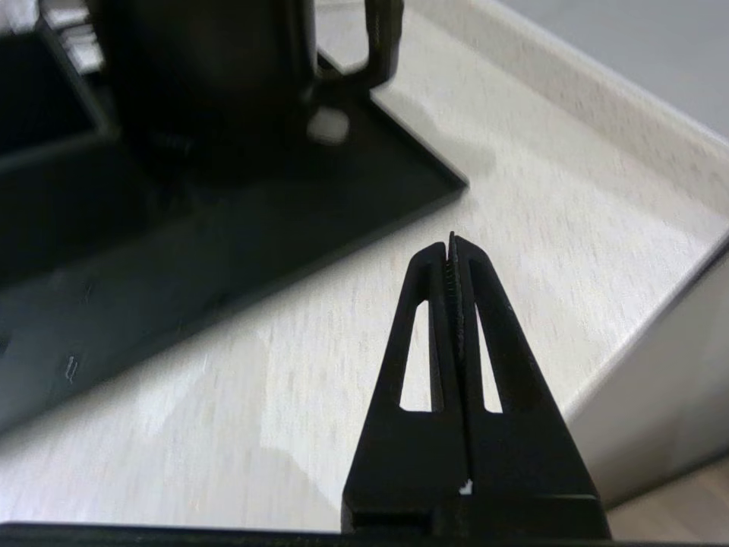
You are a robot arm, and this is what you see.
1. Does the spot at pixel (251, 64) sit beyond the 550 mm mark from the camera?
No.
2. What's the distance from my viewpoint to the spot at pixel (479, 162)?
378 mm.
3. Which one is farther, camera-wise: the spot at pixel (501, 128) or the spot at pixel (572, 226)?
The spot at pixel (501, 128).
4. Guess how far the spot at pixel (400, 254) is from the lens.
319 mm.
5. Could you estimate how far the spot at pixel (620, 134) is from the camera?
396 mm.
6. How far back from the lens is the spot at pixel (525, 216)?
347 mm.
